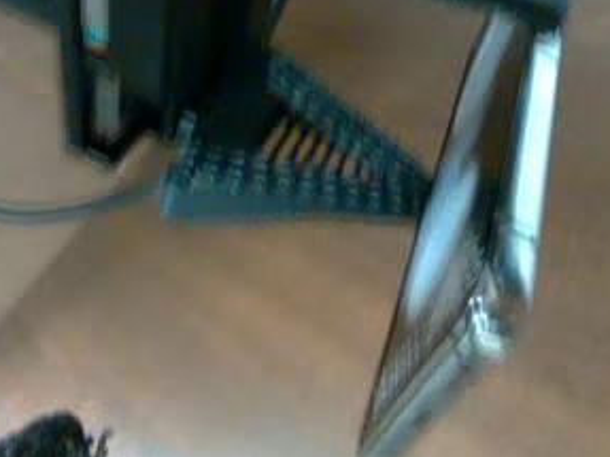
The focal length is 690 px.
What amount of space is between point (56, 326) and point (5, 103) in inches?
10.26

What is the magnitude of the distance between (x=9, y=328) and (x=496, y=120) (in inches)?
32.01

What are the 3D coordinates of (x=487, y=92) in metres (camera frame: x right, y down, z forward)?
(0.046, -0.034, 0.167)

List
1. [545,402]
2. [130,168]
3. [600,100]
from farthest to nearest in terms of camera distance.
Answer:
1. [130,168]
2. [600,100]
3. [545,402]

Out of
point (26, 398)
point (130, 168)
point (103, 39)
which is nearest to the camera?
point (103, 39)

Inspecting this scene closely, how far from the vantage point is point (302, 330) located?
0.56 metres

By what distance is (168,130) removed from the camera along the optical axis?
201mm

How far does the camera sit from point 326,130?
0.690 ft

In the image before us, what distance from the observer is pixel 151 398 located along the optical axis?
2.050 ft

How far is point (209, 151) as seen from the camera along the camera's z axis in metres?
0.19

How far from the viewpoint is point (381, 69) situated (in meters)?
0.71

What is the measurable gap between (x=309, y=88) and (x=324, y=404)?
13.05 inches

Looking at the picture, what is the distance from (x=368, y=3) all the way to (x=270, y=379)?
1.554 ft

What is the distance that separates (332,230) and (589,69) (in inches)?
10.11

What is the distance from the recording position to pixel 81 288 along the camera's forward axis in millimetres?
810

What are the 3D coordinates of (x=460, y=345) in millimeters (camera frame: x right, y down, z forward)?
(23, 17, 101)

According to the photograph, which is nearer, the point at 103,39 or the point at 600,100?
the point at 103,39

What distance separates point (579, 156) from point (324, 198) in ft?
1.17

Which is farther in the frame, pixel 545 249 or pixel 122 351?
pixel 122 351

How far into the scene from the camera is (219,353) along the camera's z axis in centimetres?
60.4

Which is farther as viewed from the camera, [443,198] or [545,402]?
[545,402]

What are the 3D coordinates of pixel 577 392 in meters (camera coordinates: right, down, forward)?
(0.159, 0.097, 0.388)

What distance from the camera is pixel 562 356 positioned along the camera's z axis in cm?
40.6
